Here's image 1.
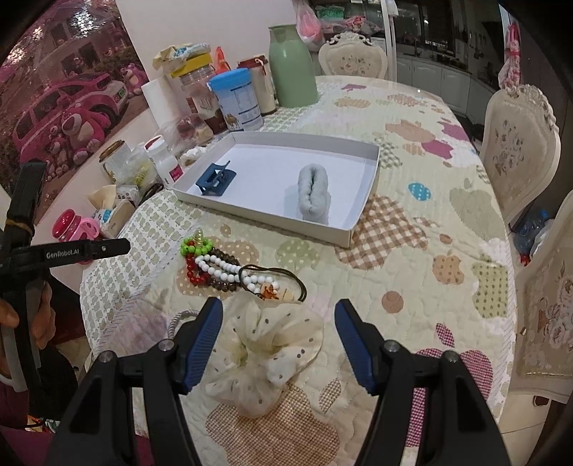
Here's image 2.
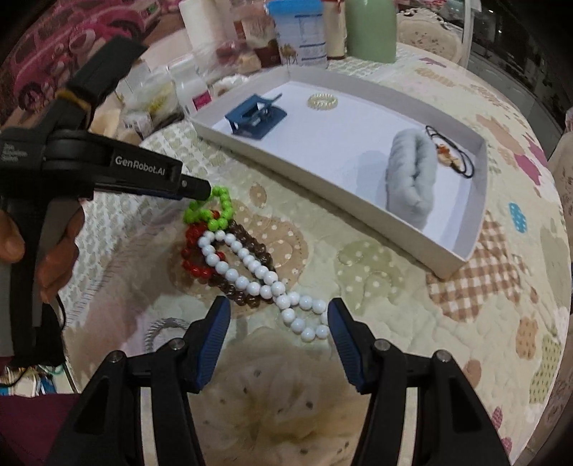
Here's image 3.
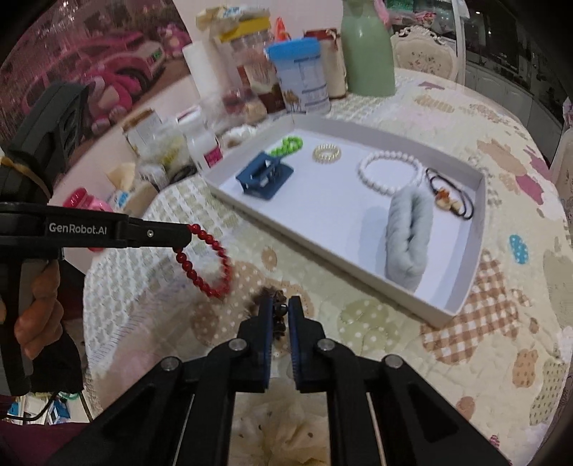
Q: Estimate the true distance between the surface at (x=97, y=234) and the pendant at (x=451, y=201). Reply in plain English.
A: ~0.315 m
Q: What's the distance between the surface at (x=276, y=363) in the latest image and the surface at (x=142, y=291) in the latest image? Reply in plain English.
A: About 0.199 m, straight-line.
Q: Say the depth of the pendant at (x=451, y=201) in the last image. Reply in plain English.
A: About 0.192 m from the camera.
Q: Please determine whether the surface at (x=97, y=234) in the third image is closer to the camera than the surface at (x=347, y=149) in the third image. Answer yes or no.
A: Yes
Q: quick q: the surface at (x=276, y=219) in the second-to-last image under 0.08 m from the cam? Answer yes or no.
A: No
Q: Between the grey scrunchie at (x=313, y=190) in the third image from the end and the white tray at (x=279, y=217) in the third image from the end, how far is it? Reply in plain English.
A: Looks like 0.055 m.
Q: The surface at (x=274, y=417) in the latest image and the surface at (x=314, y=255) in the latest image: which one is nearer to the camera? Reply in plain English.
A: The surface at (x=274, y=417) in the latest image is closest.
